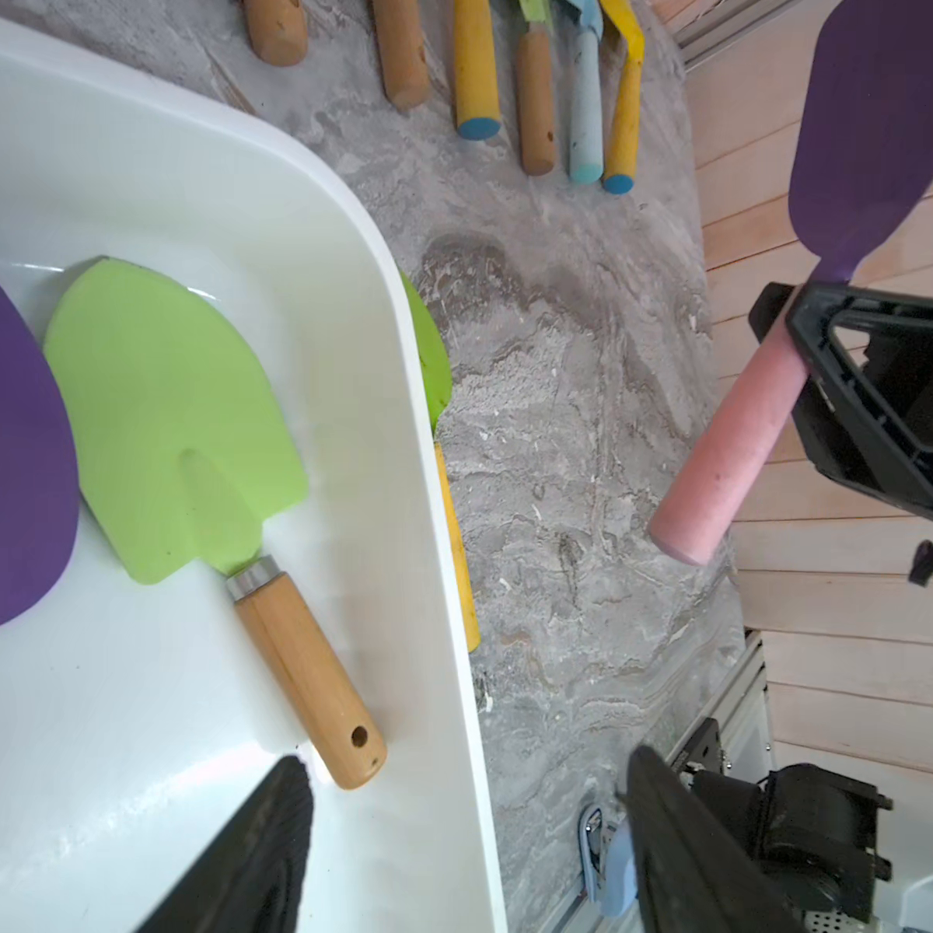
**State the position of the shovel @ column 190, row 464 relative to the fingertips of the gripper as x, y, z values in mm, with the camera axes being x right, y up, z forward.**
-97, 54, 85

